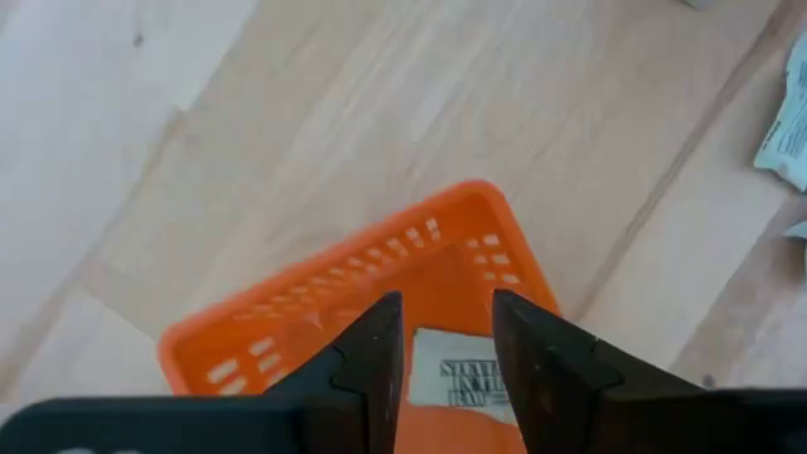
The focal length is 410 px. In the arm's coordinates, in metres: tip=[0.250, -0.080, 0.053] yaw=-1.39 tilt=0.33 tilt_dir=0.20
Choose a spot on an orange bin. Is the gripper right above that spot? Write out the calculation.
Orange bin: at (444, 252)
Going straight down, the gripper lands at: (432, 274)
Error right in the image ≈ 0.006 m
Error up in the image ≈ 0.009 m
Image right, in the arm's axes = (cos(yaw), sin(yaw)) = (cos(-1.39), sin(-1.39)) = (0.180, -0.984)
Image up, in the arm's axes = (-sin(yaw), cos(yaw)) = (0.984, 0.180)
Move = error right × image right + error up × image up = 0.006 × (0.180, -0.984) + 0.009 × (0.984, 0.180) = (0.010, -0.004) m
Goal = tip + move = (0.250, -0.080) + (0.010, -0.004) = (0.260, -0.084) m
Length of the move = √(0.010² + (-0.004)²) = 0.011 m
Lined up (within 0.02 m)? 0.011 < 0.02, so yes
